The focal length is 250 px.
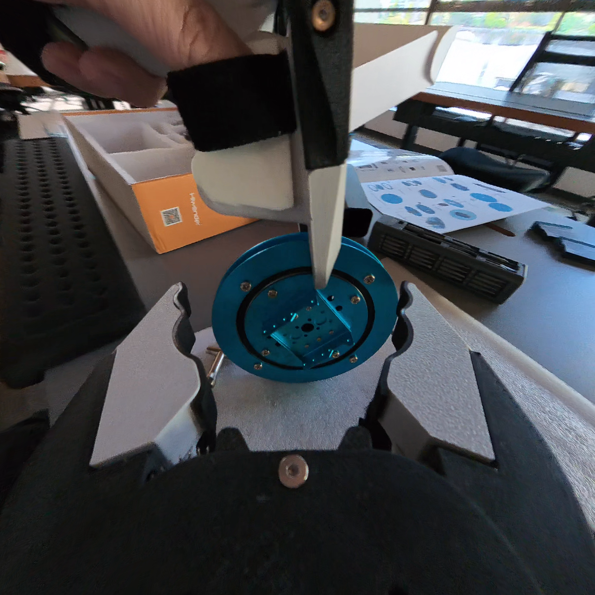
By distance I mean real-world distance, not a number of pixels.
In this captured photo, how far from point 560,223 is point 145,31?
62.7 cm

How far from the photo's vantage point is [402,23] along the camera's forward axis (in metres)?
2.95

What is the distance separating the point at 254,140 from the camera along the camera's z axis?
0.281ft

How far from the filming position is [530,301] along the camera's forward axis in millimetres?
290

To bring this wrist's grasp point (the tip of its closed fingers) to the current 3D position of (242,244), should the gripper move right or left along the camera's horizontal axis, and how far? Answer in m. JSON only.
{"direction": "left", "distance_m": 0.072}

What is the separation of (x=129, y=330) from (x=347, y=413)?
0.647ft

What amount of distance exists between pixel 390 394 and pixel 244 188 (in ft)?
0.30

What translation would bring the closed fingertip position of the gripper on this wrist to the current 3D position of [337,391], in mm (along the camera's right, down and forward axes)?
(33, 87, 43)

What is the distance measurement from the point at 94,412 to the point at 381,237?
1.058 ft

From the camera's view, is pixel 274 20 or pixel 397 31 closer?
pixel 274 20

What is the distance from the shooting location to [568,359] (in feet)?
0.78

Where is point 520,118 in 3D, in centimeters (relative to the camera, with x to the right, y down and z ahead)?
(83.1, -66.5, 92.9)

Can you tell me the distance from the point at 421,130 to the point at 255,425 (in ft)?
12.63

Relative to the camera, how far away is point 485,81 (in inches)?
102.01

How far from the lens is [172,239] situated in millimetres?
303

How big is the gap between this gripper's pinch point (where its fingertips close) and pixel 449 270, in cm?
23.1

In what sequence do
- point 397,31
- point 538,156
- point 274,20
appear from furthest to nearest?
1. point 538,156
2. point 397,31
3. point 274,20

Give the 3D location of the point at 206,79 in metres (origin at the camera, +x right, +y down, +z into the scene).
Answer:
(-0.027, -0.064, 0.073)

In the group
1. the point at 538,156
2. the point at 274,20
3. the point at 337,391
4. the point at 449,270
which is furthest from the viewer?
the point at 538,156

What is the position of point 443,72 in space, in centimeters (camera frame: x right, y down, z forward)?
(164.3, -254.0, 281.3)

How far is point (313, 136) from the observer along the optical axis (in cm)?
8.4

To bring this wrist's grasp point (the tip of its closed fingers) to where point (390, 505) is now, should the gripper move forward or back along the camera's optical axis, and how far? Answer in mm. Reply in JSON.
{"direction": "back", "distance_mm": 108}

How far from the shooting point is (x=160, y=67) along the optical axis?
9.3 cm

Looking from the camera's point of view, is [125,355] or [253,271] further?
[253,271]

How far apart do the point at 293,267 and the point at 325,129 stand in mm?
68

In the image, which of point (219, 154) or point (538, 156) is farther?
point (538, 156)

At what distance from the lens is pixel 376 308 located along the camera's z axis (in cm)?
15.5
